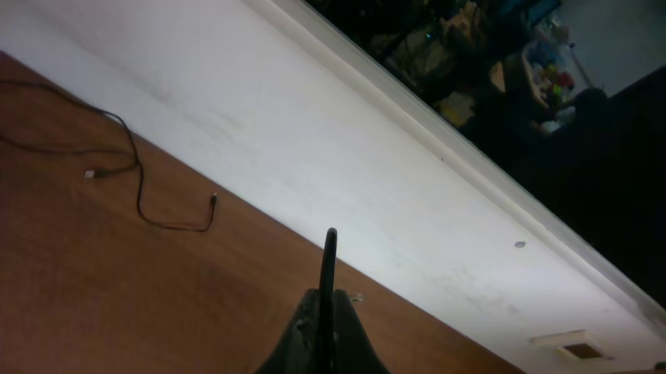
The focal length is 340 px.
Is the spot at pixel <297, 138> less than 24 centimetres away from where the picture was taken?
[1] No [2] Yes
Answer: [1]
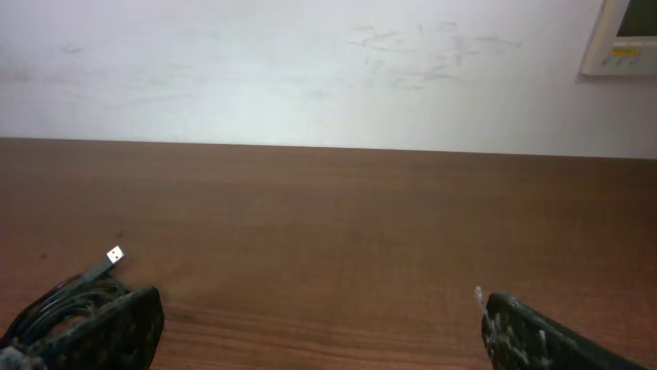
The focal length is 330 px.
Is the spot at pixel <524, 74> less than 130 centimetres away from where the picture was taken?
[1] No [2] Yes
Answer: [2]
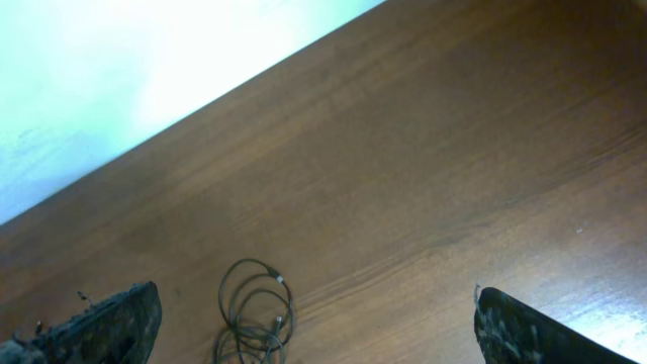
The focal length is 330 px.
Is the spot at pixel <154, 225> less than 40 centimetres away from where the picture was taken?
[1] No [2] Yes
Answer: [1]
